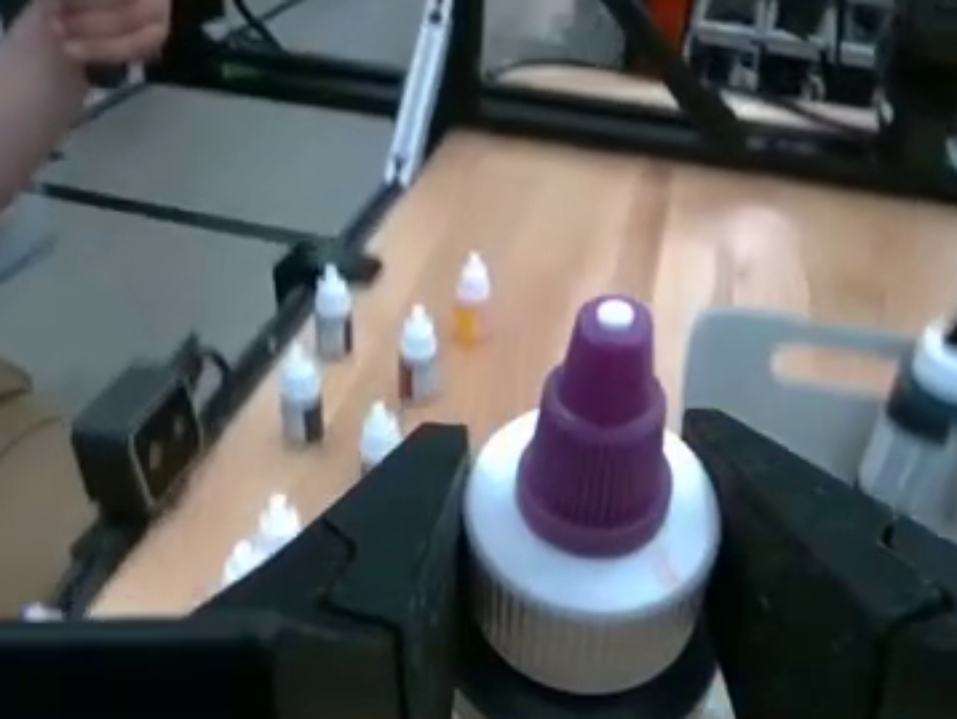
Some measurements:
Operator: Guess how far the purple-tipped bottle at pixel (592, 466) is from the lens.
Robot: Roughly 7.9 cm.
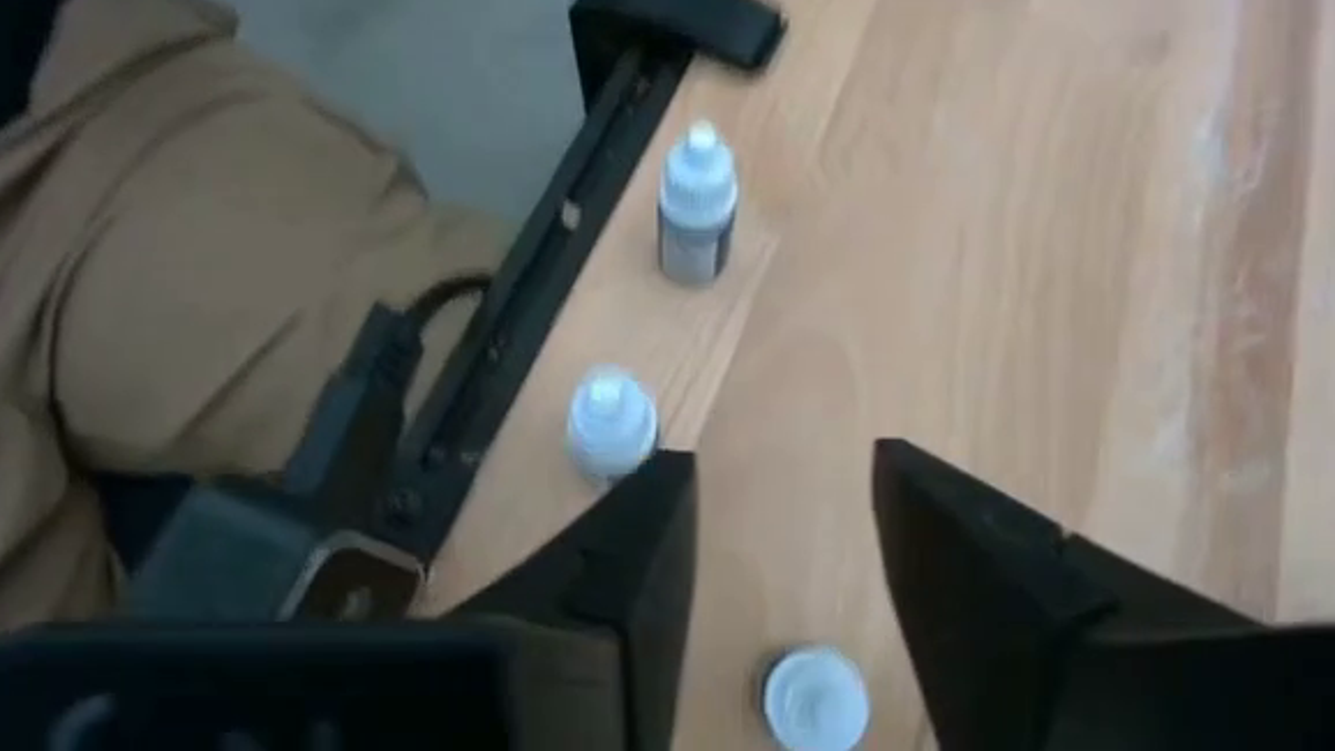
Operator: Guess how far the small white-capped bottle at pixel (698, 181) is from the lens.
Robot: Roughly 16.1 cm.
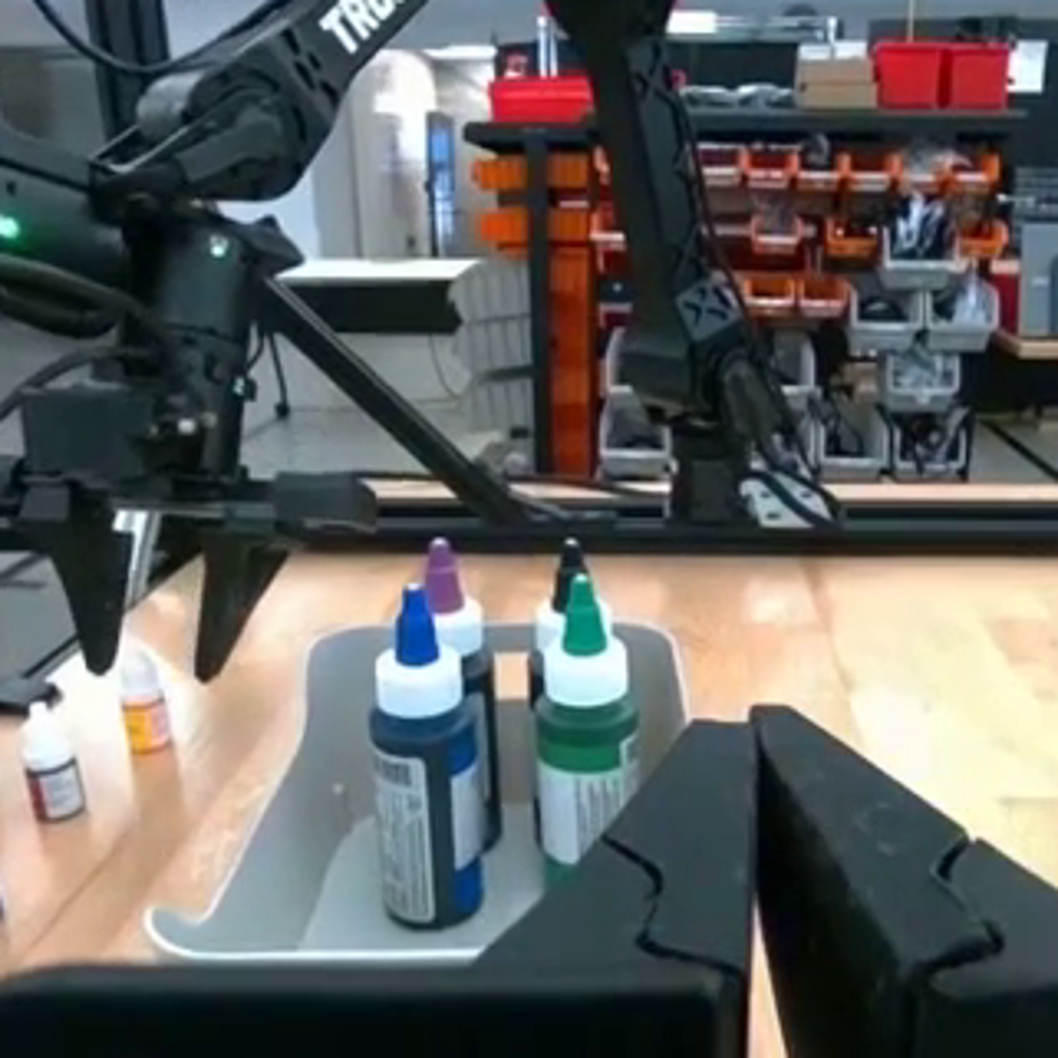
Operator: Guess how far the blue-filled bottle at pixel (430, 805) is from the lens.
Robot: Roughly 34.7 cm.
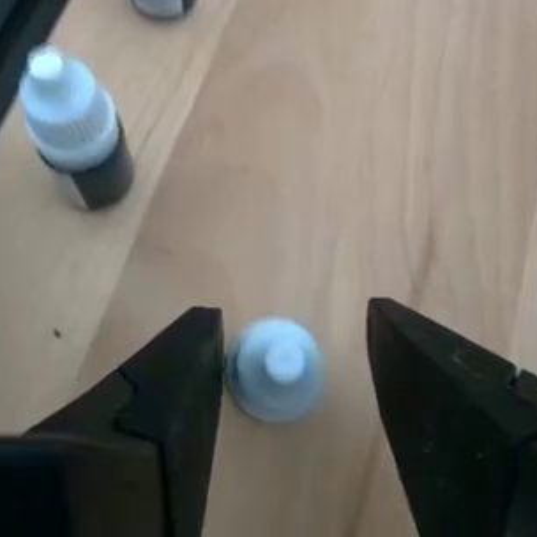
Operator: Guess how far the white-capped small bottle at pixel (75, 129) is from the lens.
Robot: Roughly 10.8 cm.
